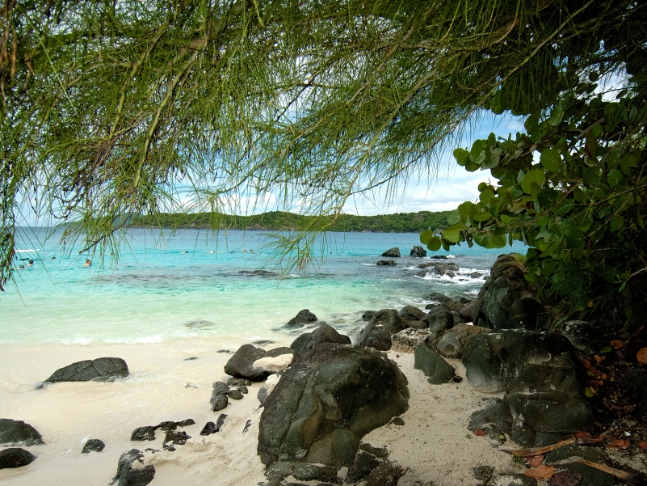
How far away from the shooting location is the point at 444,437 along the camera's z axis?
2.44 metres

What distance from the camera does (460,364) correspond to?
3.50 m

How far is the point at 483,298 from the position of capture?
595 cm

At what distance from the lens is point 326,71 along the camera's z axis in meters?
2.02

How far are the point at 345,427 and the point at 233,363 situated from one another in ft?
9.53

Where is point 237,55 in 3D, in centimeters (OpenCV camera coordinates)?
(-33, -72, 164)

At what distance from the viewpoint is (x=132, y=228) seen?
1865mm

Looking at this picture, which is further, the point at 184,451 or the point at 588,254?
the point at 184,451

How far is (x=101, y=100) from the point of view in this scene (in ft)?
5.97

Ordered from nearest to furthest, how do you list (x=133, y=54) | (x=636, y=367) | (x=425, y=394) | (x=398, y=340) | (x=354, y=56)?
(x=133, y=54), (x=354, y=56), (x=636, y=367), (x=425, y=394), (x=398, y=340)

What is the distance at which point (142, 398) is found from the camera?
187 inches

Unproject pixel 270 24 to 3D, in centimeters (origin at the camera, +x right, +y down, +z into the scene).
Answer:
(-22, -89, 175)

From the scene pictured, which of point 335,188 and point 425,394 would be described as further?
point 425,394

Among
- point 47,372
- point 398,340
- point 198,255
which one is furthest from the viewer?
point 198,255

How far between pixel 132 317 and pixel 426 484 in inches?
352

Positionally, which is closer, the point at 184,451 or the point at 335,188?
the point at 335,188

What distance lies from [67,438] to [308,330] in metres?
4.74

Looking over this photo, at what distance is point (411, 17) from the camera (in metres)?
1.76

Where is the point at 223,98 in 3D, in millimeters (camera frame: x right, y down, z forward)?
(-390, -566, 1674)

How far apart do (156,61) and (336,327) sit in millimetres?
7150

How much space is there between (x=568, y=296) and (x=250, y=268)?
16.4 metres

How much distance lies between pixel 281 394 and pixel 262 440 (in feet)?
1.04

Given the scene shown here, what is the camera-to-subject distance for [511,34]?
210 centimetres
